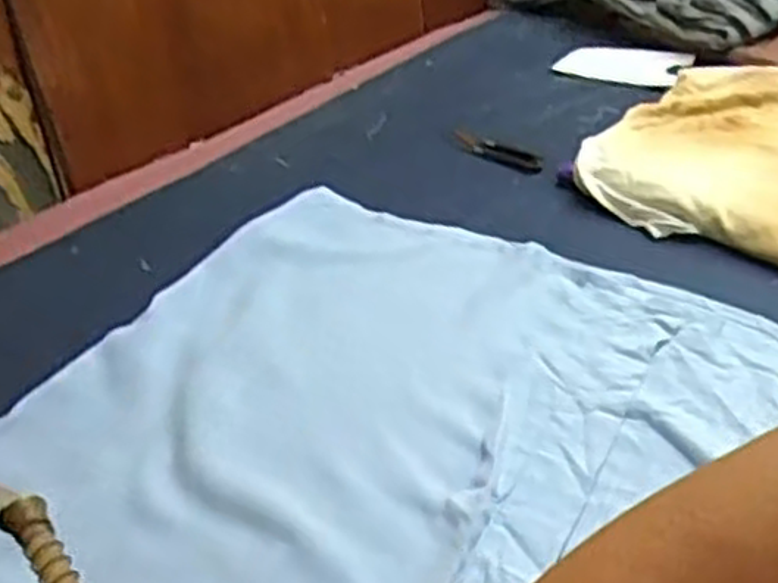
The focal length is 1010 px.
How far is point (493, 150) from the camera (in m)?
0.848
